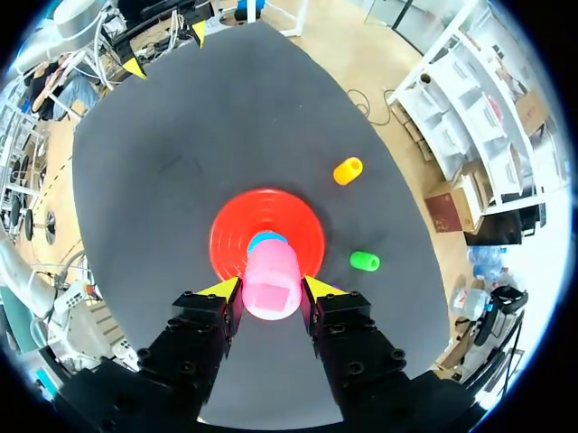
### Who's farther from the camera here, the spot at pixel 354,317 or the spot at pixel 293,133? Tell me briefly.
the spot at pixel 293,133

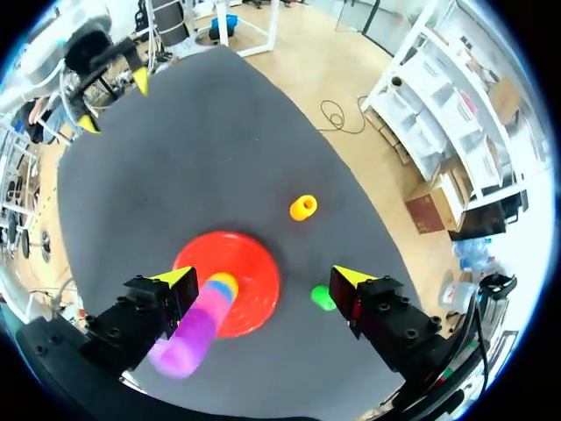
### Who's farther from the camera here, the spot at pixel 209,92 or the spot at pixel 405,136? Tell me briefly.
the spot at pixel 405,136

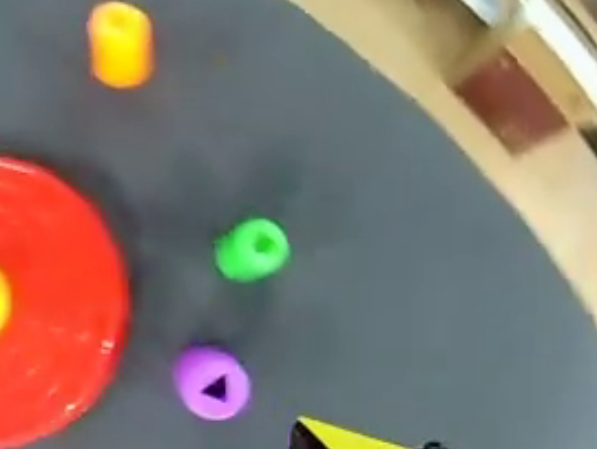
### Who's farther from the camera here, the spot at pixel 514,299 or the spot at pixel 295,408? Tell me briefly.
the spot at pixel 514,299

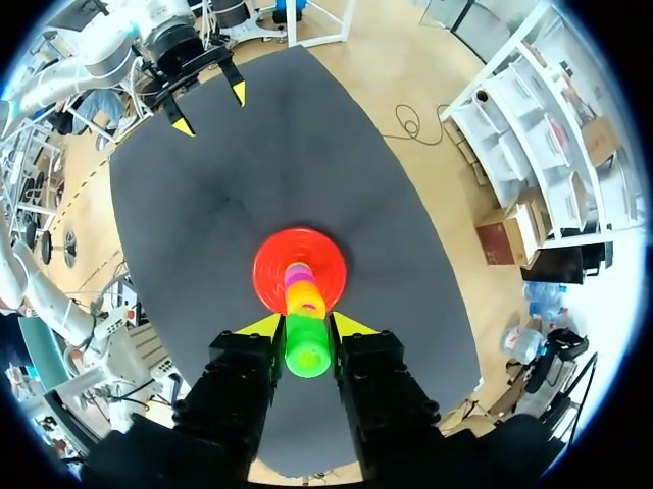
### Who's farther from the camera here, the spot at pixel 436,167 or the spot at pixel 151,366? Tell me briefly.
the spot at pixel 436,167

